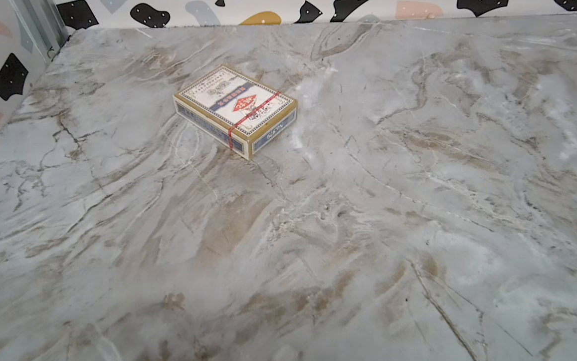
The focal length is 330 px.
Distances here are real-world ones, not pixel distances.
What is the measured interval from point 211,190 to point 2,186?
0.164 m

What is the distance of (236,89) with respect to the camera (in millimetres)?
278

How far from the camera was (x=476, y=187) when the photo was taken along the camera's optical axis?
24.1cm

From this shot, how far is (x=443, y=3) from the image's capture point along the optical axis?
1.380ft

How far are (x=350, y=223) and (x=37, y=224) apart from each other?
0.697ft

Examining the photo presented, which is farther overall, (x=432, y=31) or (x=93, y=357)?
(x=432, y=31)

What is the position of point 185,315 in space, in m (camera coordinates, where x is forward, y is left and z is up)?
(0.177, 0.058, -0.070)

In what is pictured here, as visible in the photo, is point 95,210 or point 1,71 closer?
point 95,210

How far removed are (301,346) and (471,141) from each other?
19.4 cm

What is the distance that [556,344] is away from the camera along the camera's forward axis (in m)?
0.178

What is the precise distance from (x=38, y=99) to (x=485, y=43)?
1.450 feet

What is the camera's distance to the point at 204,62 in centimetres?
33.7

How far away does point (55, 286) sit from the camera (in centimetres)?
18.4

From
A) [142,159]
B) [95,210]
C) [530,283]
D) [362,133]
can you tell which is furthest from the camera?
[362,133]

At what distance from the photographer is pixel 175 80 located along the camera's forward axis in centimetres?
31.8

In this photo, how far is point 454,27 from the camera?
0.385 metres

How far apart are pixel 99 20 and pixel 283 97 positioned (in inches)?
12.04

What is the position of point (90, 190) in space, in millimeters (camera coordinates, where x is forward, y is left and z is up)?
(232, 147, -7)

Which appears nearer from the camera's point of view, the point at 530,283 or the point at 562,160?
the point at 530,283

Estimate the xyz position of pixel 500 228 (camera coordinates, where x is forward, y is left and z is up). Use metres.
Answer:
(0.221, -0.127, -0.028)

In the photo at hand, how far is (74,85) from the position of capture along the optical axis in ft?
1.036

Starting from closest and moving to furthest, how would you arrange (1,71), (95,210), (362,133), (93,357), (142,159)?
(93,357)
(95,210)
(142,159)
(362,133)
(1,71)

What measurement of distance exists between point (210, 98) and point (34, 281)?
0.172 metres
